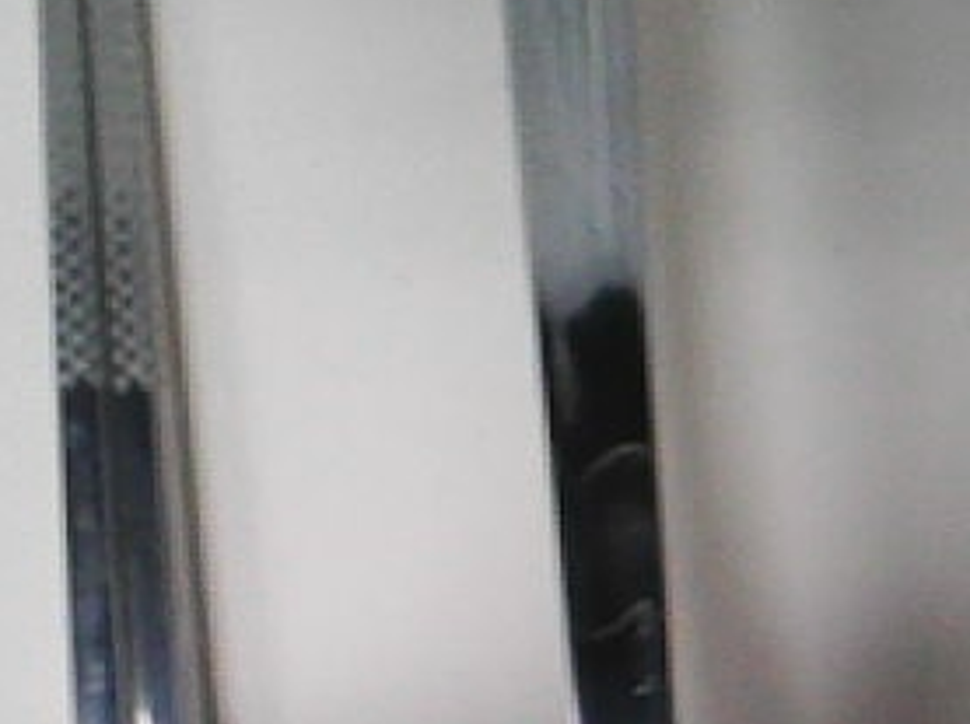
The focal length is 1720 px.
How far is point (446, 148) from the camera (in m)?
0.134
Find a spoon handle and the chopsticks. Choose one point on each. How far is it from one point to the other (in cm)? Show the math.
Spoon handle: pixel (586, 302), depth ≈ 11.4 cm
Chopsticks: pixel (120, 655), depth ≈ 13.7 cm
Difference across the image ≈ 4.5 cm
Depth difference = 13.7 - 11.4 = 2.3 cm
Straight-line distance = √(difference across the image² + depth difference²) = √(4.5² + 2.3²) = 5.1 cm
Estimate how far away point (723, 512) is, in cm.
13.3
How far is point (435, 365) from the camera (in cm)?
13.5
